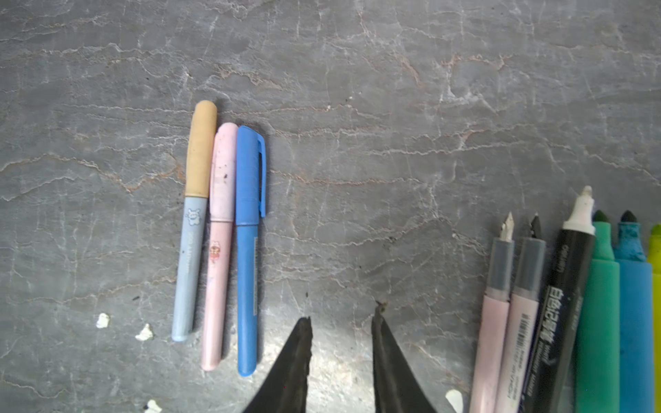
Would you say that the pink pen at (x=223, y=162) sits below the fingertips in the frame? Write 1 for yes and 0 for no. 0.
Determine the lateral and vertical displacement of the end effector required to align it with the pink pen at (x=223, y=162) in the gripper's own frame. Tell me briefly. The move is 68 millimeters left and 42 millimeters up.
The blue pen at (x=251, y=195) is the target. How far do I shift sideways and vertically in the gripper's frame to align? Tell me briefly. Shift 51 millimeters left and 25 millimeters up.
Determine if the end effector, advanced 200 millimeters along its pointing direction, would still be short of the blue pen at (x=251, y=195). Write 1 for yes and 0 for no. 0
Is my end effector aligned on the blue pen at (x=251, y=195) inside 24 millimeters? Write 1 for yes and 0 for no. 0
